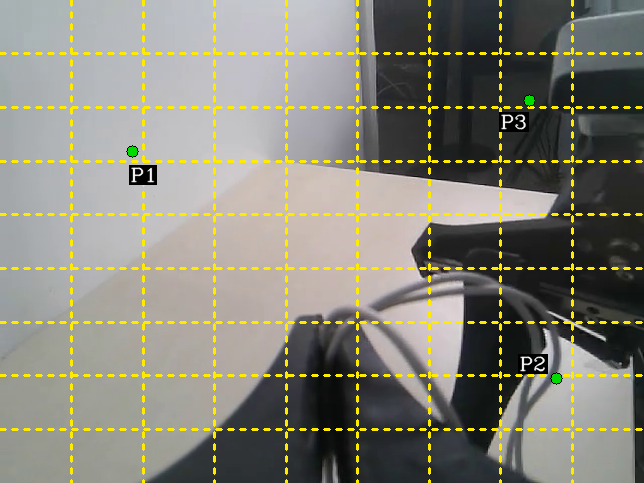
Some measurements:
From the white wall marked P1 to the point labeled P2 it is 64.6 centimetres.
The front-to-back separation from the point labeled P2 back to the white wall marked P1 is 23.6 centimetres.
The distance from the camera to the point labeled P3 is 261.5 centimetres.
